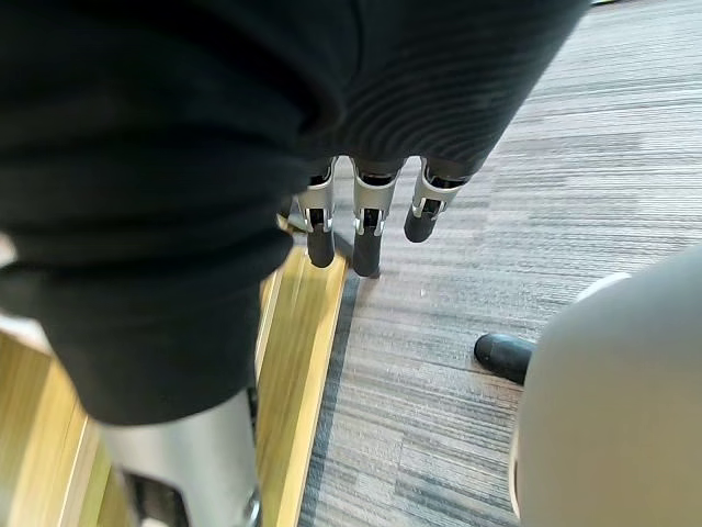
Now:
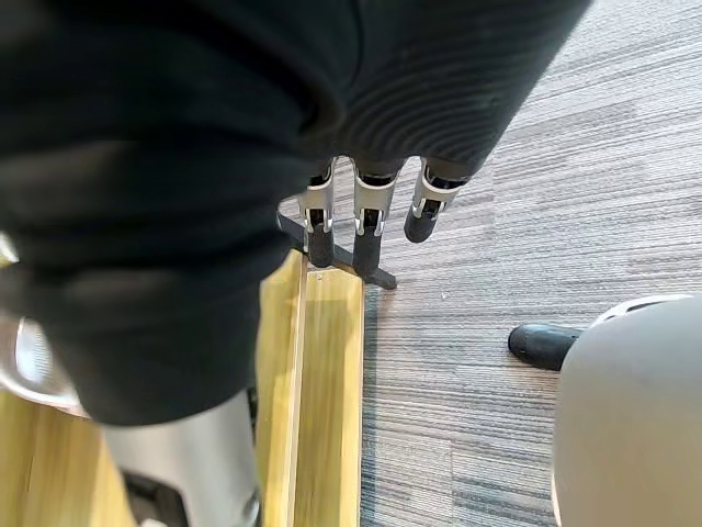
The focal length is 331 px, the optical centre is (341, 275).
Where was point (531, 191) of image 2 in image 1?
[525, 205]
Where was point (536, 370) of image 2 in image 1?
[496, 378]
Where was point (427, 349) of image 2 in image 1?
[397, 342]
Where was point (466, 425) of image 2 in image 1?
[421, 420]
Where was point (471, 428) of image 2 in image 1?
[424, 424]
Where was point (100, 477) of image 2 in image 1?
[44, 413]
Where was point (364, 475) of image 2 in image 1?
[315, 454]
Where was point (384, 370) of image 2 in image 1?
[352, 356]
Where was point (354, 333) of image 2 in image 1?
[329, 315]
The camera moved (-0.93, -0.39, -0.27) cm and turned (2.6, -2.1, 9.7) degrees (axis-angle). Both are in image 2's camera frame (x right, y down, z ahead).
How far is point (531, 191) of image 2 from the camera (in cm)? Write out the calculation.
Match in image 1: (525, 205)
Lens distortion: small
With the camera's turn undone = (525, 205) rotated by (-2.6, 2.1, -9.7) degrees = (526, 188)
Disparity in x = 526 - 531 = -5 px, too small to triangulate
Depth by eye ≈ 54.4 cm
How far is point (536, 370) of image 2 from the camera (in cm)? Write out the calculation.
Match in image 1: (496, 378)
Lens distortion: small
With the camera's turn undone = (496, 378) rotated by (-2.6, 2.1, -9.7) degrees = (530, 367)
Disparity in x = 530 - 536 = -6 px, too small to triangulate
Depth by eye ≈ 50.3 cm
